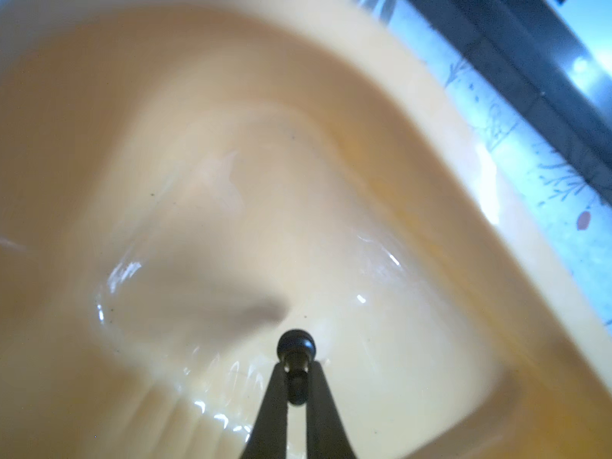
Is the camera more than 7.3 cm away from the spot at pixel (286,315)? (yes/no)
Yes

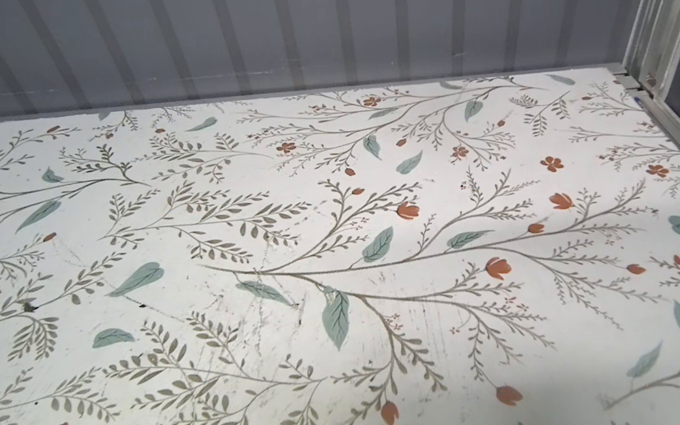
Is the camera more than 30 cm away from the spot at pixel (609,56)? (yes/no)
Yes

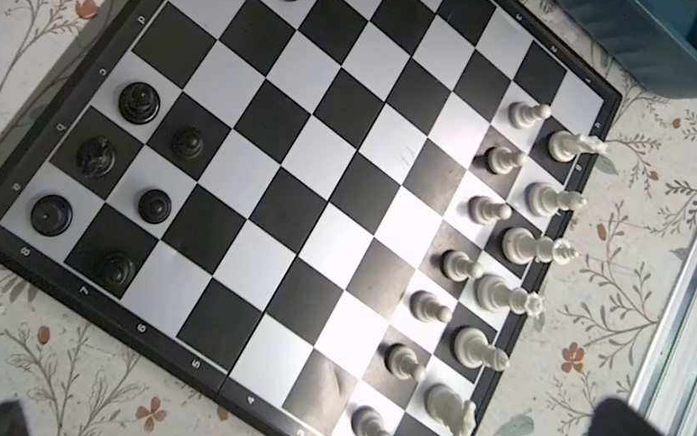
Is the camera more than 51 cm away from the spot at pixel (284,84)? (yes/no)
No

